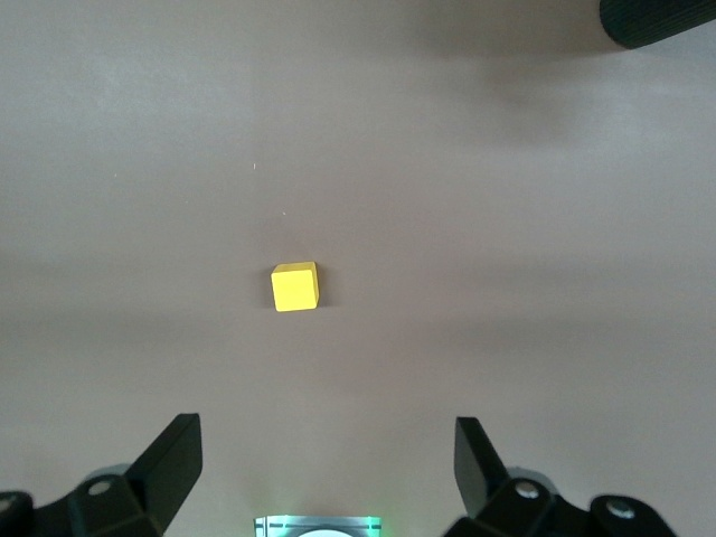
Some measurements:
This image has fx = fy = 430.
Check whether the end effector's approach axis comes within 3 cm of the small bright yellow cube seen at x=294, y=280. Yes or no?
No.
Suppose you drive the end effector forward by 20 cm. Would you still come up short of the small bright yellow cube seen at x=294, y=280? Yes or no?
Yes.
